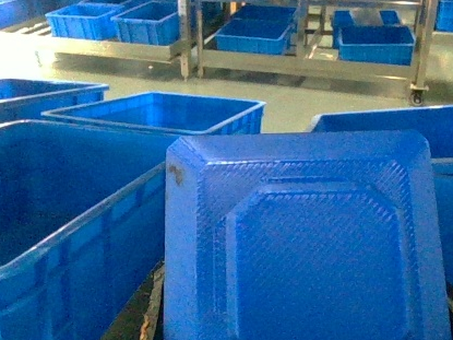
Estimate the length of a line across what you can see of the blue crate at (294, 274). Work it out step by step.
Physical span ≈ 4.3 cm
Endpoints: (166, 274), (442, 274)
Span in the image = 442 − 166 = 276 px
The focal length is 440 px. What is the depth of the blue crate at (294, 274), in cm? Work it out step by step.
Depth = focal length × physical span ÷ span in the image = 440 × 4.3 ÷ 276 = 6.9 cm
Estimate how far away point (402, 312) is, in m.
0.065
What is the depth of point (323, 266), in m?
0.066
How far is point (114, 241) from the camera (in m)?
0.429
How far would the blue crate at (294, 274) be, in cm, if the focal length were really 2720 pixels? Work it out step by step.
Depth = focal length × physical span ÷ span in the image = 2720 × 4.3 ÷ 276 = 42.4 cm
